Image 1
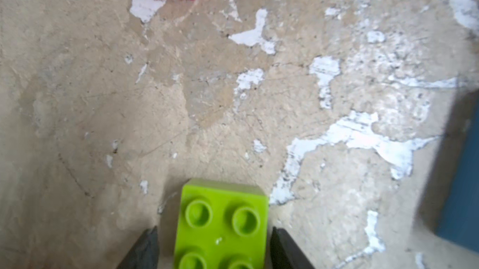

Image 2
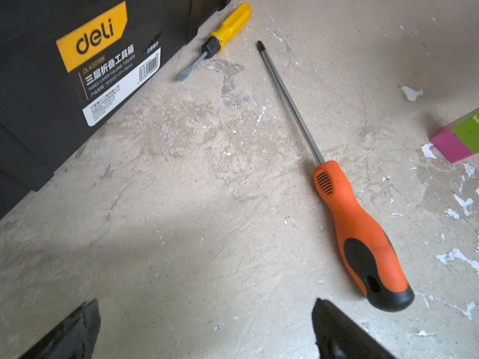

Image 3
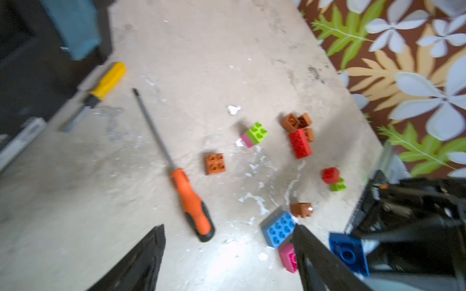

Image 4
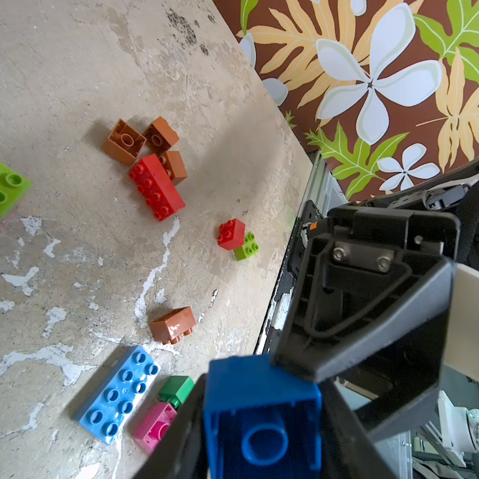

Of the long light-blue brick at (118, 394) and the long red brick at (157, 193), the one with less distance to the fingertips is the long light-blue brick.
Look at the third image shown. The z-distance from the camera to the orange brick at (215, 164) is 28.3cm.
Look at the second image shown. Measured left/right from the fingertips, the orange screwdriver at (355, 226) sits 10.9cm right.
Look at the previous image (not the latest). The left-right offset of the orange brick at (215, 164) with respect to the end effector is 2.8cm left.
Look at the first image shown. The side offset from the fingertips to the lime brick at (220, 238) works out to 0.1cm right.
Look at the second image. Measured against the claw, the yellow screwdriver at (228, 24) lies right.
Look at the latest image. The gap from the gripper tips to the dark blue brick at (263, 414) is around 2.0cm.
